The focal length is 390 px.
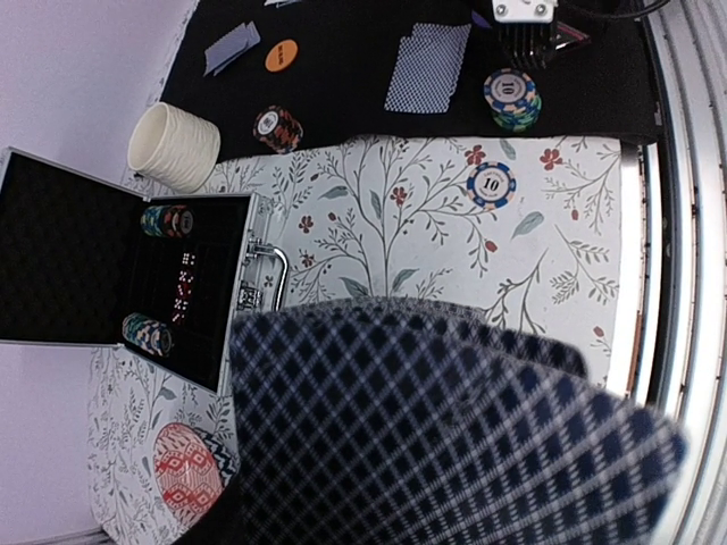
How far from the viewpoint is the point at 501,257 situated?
27.9 centimetres

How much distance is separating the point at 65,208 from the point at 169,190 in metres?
0.158

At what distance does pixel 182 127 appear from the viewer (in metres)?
0.395

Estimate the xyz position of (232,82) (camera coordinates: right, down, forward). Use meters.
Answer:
(-0.174, -0.252, 0.467)

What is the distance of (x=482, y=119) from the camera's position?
29.8 centimetres

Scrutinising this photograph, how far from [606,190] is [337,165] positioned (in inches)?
9.40

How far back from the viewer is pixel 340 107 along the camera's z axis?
0.369 m

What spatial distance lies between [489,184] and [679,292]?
0.560 feet

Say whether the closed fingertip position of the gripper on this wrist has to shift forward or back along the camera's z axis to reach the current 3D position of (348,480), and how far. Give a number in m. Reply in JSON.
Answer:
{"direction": "back", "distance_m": 0.041}

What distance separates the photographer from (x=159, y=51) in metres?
0.595

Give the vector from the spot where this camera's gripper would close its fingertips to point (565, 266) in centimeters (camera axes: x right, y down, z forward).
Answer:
(14.9, -5.3, 16.2)

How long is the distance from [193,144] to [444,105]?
0.287m

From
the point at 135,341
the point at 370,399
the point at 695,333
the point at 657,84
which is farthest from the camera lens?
the point at 135,341

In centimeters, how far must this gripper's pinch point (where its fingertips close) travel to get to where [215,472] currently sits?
35.6

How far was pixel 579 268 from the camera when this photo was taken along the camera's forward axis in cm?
25.0

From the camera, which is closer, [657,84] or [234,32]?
[657,84]

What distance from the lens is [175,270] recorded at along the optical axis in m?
0.432

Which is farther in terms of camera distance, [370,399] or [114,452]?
[114,452]

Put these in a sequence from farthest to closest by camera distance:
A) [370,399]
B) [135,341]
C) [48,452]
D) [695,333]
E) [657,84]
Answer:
[48,452]
[135,341]
[657,84]
[695,333]
[370,399]

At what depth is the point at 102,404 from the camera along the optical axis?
19.97 inches

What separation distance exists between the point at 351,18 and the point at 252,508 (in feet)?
1.539

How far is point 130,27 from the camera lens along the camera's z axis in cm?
52.7

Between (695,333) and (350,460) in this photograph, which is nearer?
(350,460)

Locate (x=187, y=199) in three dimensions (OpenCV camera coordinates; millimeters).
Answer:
(-201, -80, 417)

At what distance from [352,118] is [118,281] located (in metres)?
0.357

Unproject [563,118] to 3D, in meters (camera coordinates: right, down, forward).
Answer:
(0.163, -0.119, 0.265)

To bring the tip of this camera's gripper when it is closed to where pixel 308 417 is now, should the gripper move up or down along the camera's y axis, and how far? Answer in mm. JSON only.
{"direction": "up", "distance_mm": 29}
